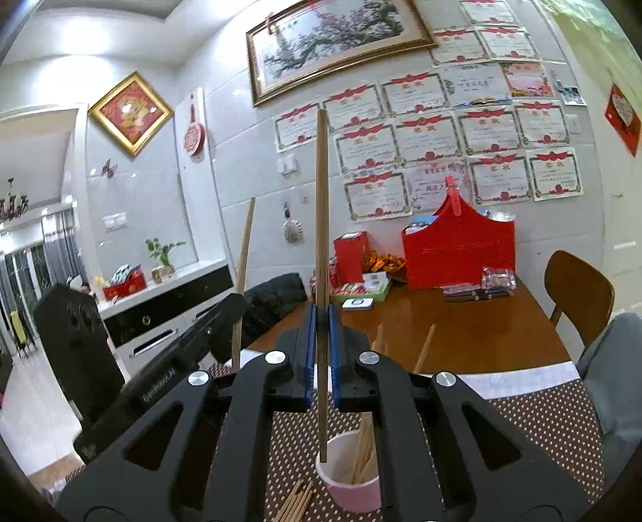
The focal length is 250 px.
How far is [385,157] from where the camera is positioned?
0.963 metres

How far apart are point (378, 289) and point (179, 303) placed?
3.370 feet

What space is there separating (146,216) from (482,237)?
5.814 feet

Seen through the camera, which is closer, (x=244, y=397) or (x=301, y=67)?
(x=244, y=397)

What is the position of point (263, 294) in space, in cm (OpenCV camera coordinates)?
(-22.2, 17.4, 90.2)

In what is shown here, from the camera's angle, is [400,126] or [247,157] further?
[247,157]

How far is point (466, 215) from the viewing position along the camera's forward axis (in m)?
0.691

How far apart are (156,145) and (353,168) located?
1390 mm

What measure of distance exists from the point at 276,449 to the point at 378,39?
140.1cm

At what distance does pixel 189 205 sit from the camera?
5.090 feet

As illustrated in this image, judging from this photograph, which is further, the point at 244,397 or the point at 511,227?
the point at 511,227

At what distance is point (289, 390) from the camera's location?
2.68 inches

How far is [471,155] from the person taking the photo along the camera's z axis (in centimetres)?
80.0

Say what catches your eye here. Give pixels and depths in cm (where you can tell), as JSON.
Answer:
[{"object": "brown dotted tablecloth", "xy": [542, 418]}, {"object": "red basket", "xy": [458, 249], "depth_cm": 73.5}, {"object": "wooden chair", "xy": [578, 297]}, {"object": "pink cup", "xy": [353, 488]}, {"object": "phone", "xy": [357, 304], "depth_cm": 80.4}, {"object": "darker chopstick", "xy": [322, 209]}]

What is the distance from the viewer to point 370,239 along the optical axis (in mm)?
1082

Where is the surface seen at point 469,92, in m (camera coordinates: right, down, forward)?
(0.596, -0.631, 0.722)

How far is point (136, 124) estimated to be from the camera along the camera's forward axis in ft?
3.842

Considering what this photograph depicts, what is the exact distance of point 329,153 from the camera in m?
1.067
